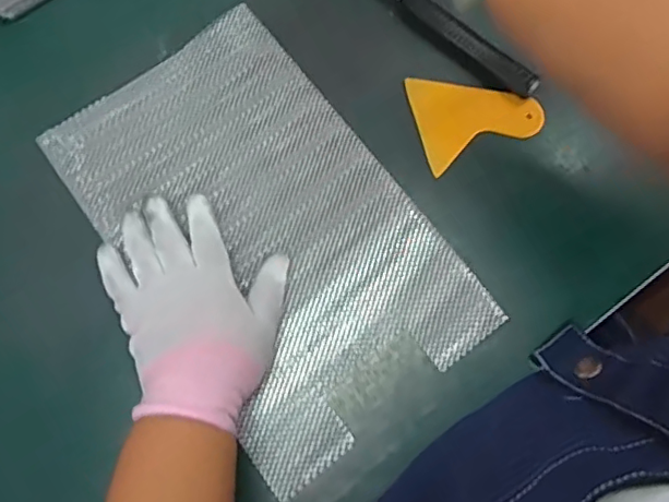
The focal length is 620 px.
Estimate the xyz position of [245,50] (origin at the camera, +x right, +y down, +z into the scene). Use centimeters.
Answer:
(-7.3, -16.4, 50.0)

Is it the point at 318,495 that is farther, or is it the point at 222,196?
the point at 222,196

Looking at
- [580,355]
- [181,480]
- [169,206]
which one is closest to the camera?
[580,355]

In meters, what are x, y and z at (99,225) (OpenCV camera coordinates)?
(-0.177, -0.020, 0.474)

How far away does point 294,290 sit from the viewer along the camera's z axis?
1.498 ft

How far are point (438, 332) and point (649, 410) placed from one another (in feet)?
0.676

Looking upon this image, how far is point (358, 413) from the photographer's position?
0.438 m

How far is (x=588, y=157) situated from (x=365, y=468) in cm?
28.7

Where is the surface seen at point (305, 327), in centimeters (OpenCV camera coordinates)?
(-2.1, 5.5, 45.2)

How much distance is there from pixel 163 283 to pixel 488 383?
24.2cm

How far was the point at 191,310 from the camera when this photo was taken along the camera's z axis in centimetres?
43.4

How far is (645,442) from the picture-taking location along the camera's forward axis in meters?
0.238

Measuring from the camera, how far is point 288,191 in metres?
0.478

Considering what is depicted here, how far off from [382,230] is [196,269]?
5.44 inches

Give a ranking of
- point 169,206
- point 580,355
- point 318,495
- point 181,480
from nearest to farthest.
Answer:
point 580,355 < point 181,480 < point 318,495 < point 169,206

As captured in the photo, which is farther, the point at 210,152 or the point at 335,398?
the point at 210,152

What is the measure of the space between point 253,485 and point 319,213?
19.6 centimetres

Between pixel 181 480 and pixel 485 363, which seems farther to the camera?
pixel 485 363

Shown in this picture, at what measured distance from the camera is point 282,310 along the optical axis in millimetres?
447

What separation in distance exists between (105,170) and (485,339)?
314 millimetres

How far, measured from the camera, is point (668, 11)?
291 millimetres

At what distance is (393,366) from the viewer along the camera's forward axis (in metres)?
0.444

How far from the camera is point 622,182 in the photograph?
46.6cm
